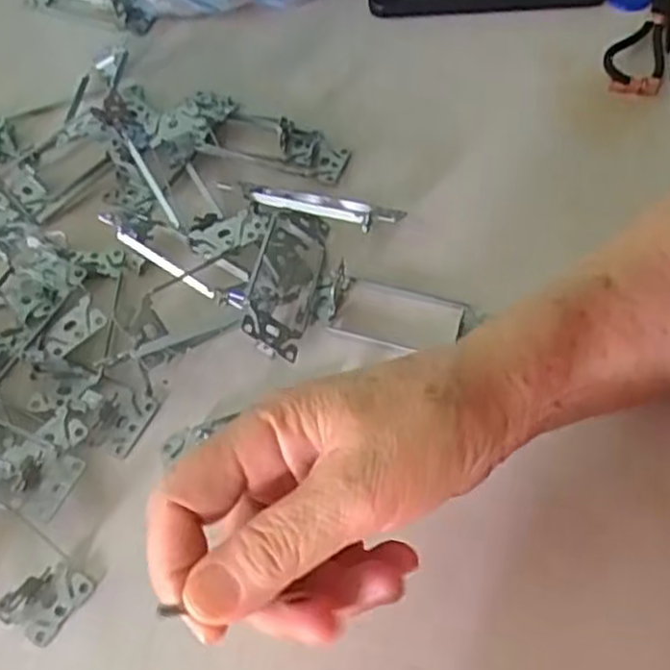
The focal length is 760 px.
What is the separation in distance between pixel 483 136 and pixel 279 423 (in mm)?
301

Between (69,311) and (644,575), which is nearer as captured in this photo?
(644,575)

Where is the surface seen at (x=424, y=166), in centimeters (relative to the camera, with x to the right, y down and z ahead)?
(5.5, -10.3, 46.4)

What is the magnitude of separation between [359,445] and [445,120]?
30.9 cm

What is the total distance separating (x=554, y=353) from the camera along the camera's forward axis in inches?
11.22

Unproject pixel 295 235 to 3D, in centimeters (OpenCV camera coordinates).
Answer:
(-2.2, -5.6, 42.7)

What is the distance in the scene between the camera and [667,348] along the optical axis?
1.037 feet

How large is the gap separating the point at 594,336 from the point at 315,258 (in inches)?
7.08

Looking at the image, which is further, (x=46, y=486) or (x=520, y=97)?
(x=520, y=97)

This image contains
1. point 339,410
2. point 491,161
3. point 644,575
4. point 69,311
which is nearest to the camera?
point 339,410

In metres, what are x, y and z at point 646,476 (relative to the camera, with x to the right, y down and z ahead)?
(0.142, 0.065, 0.342)

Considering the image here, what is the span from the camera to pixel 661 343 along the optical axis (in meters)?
0.314

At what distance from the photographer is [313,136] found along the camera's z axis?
0.475m

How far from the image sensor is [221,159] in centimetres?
46.5

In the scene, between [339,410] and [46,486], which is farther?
[46,486]

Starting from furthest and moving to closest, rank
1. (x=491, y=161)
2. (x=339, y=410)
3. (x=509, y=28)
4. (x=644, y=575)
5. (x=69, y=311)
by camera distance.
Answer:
(x=509, y=28)
(x=491, y=161)
(x=69, y=311)
(x=644, y=575)
(x=339, y=410)

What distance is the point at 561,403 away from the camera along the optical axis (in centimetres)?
30.2

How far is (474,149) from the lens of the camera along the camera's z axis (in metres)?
0.491

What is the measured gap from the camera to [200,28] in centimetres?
55.3

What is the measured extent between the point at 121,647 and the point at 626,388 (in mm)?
242

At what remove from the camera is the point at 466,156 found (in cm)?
49.0

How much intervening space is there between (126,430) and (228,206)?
0.457 ft

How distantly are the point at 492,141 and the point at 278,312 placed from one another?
187 millimetres
